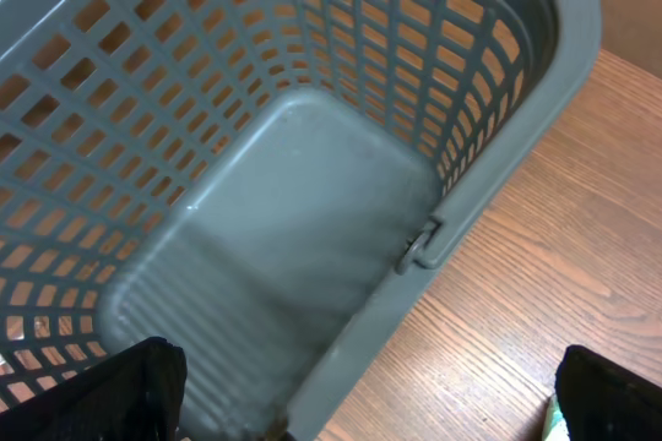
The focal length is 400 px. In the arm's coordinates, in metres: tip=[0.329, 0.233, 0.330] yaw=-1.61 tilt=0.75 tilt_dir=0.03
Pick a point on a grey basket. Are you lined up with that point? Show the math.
Grey basket: at (249, 153)
Spot straight below the gripper: (373, 353)
Gap right in the picture ≈ -0.153 m
Gap up in the picture ≈ 0.208 m
Picture right, in the arm's axes = (cos(yaw), sin(yaw)) = (cos(-1.61), sin(-1.61)) = (-0.039, -0.999)
Picture up, in the arm's axes = (-sin(yaw), cos(yaw)) = (0.999, -0.039)
Move = gap right * picture right + gap up * picture up = -0.153 * (-0.039, -0.999) + 0.208 * (0.999, -0.039) = (0.214, 0.145) m
Goal = tip + move = (0.329, 0.233) + (0.214, 0.145) = (0.543, 0.378) m
Distance to move = sqrt(0.214^2 + 0.145^2) = 0.258 m
Lined up (within 0.02 m)? 0.258 >= 0.02, so no
